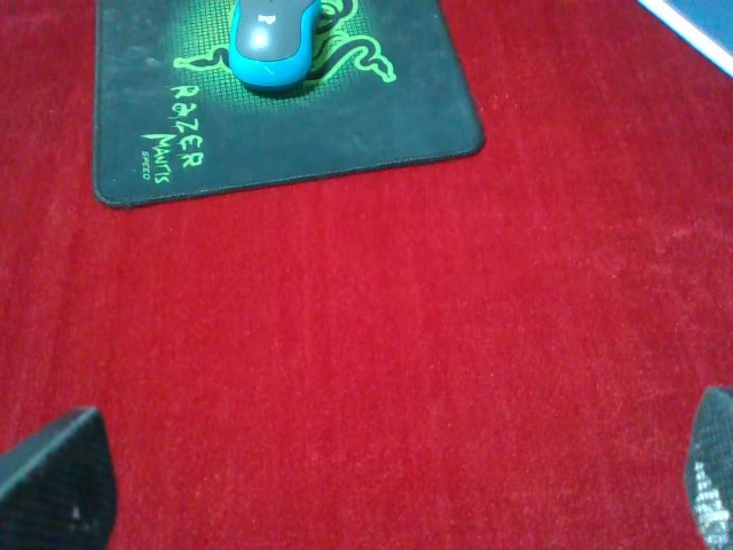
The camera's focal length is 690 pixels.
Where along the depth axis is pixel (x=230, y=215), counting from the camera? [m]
around 0.422 m

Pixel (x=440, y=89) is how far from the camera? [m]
around 0.472 m

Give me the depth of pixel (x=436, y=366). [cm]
around 37.4 cm

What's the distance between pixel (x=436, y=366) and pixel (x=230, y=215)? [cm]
around 15.5 cm

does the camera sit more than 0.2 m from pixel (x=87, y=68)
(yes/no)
yes

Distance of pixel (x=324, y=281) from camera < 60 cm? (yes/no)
yes

